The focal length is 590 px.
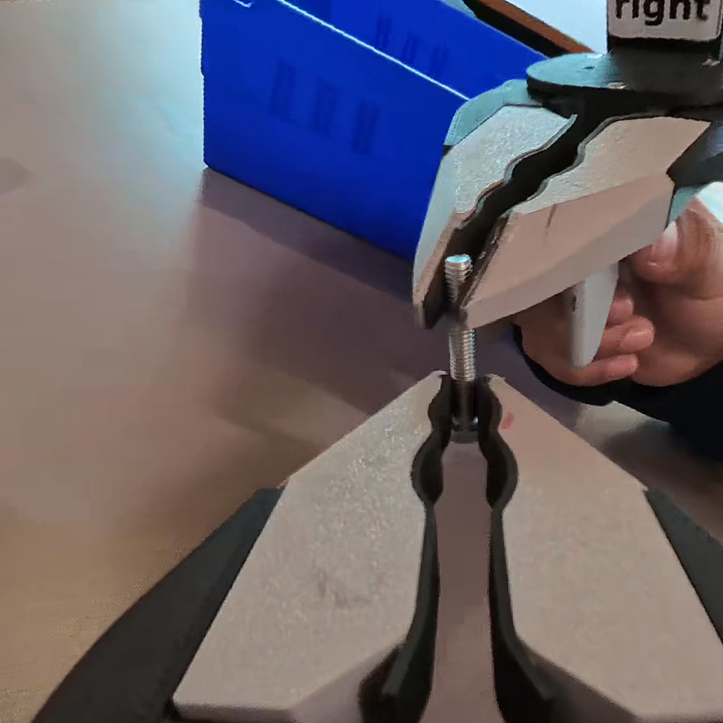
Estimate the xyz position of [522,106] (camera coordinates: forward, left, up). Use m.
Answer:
(0.197, -0.055, 0.080)

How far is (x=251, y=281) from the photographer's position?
320 mm

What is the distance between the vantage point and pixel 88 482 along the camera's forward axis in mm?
210

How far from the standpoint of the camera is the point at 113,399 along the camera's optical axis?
0.240m

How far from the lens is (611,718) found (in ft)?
0.183

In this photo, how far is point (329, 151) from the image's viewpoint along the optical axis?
0.355 metres

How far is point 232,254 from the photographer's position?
1.095ft

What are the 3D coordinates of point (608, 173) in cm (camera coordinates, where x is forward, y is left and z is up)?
(13.9, -6.0, 4.4)

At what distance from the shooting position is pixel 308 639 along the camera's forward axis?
70 millimetres

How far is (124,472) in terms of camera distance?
21.6cm

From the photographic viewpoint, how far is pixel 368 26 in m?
0.497
